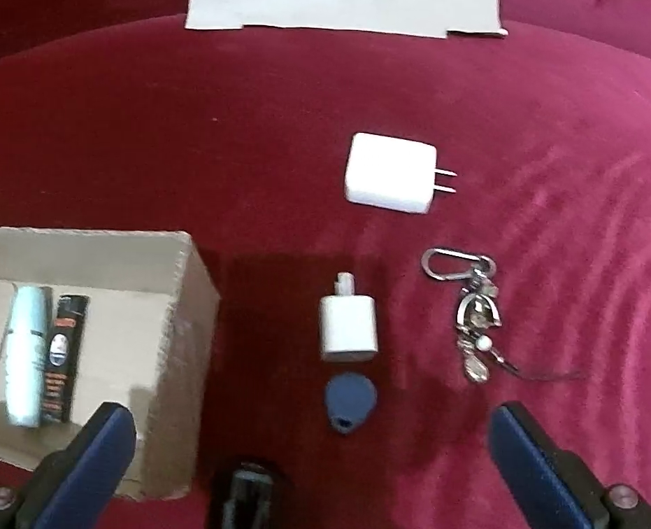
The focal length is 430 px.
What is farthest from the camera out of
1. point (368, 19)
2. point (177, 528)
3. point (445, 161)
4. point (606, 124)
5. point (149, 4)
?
point (149, 4)

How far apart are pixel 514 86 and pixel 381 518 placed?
1.121ft

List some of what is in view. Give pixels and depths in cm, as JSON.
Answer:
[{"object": "small white plug", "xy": [349, 329], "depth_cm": 21.6}, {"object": "blue tag", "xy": [349, 401], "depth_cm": 21.8}, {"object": "black clip", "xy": [246, 503], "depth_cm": 17.2}, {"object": "light blue bottle", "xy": [27, 356], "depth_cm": 20.3}, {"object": "black tube", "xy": [62, 363], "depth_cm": 21.2}, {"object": "keychain", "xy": [473, 314], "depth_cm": 23.8}]

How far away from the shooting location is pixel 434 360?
0.23m

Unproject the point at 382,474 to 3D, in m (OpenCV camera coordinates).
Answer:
(0.030, 0.110, 0.205)

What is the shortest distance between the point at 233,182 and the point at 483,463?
9.19 inches

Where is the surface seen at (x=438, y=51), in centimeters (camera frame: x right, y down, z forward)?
(10.2, -19.1, 34.2)

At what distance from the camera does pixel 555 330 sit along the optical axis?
237mm

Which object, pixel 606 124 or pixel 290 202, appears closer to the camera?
pixel 290 202

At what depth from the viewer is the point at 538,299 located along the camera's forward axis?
0.24 metres

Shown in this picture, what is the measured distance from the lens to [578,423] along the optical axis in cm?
21.3

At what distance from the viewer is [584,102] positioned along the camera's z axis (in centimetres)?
32.0

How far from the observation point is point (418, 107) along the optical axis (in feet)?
1.01

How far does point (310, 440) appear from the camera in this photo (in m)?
0.21

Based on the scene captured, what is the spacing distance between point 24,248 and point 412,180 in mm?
234

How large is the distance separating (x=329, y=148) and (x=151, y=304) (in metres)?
0.16

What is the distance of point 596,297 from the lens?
0.805 feet

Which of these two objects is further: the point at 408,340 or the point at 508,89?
the point at 508,89
